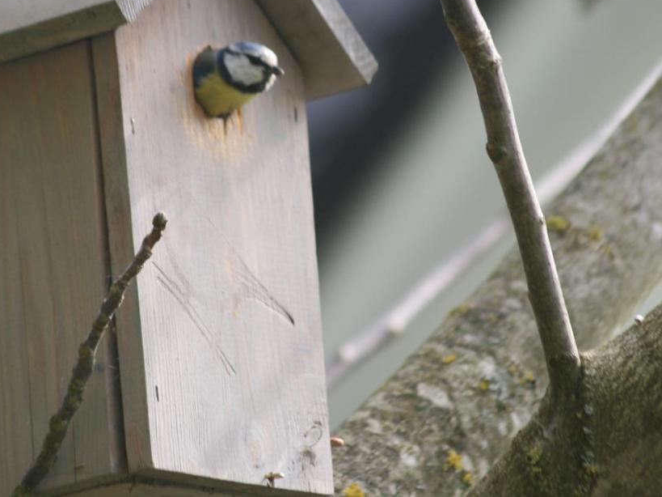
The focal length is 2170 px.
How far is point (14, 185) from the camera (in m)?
0.983
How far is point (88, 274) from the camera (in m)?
0.948
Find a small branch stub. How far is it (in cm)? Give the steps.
Pixel: (87, 361)
Endpoints: (23, 494), (160, 212)
Apparent span = √((160 − 23)² + (494 − 212)²) = 314 px
True span ≈ 12.4 cm
Depth = focal length × true span / apparent span = 2170 × 12.4 / 314 = 85.7 cm
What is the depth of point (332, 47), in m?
1.099
